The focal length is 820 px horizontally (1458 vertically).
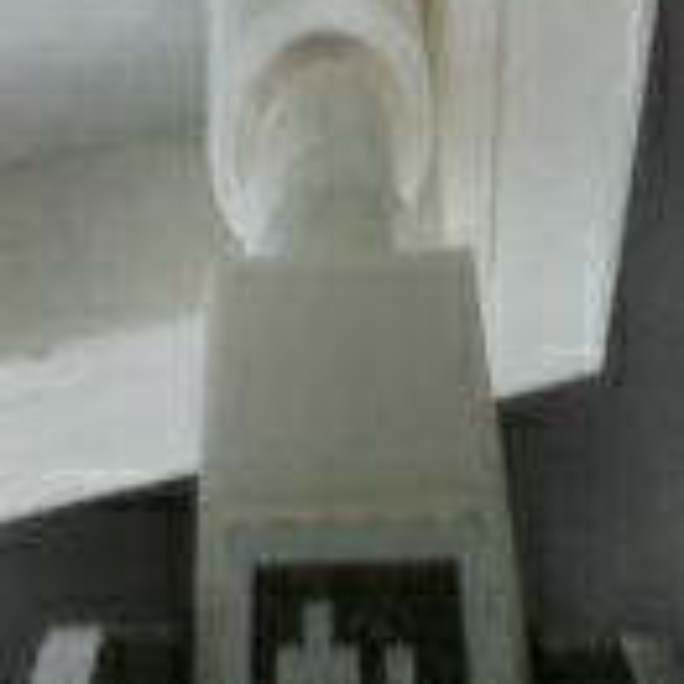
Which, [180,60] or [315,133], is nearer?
[315,133]

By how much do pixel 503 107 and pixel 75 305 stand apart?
0.075m

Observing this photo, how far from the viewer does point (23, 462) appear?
0.500 ft

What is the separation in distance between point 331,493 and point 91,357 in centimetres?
7.7

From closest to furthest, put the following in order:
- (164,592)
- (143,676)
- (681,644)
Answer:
(143,676)
(164,592)
(681,644)

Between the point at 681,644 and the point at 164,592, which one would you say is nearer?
the point at 164,592

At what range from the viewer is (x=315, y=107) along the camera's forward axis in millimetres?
102

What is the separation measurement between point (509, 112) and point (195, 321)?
0.055 meters

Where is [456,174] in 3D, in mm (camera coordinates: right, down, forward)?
(18, -15, 129)

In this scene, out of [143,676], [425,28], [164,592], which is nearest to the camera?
[143,676]

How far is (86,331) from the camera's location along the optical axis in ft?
0.460

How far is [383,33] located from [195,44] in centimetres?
4.4

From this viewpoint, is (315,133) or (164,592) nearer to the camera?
(315,133)

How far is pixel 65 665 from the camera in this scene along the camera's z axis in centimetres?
7.7

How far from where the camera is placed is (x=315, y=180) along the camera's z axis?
0.090 metres

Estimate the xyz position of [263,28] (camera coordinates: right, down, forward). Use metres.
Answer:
(-0.011, -0.024, 0.109)

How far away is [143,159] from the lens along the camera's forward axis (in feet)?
0.490

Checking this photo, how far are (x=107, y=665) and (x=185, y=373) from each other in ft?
0.230

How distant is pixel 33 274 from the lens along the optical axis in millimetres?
144

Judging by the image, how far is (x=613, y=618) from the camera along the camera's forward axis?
0.913ft

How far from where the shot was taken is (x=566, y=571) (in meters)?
0.259

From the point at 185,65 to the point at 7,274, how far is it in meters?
0.038

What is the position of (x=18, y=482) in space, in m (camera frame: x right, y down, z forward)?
(-0.061, 0.015, 0.155)
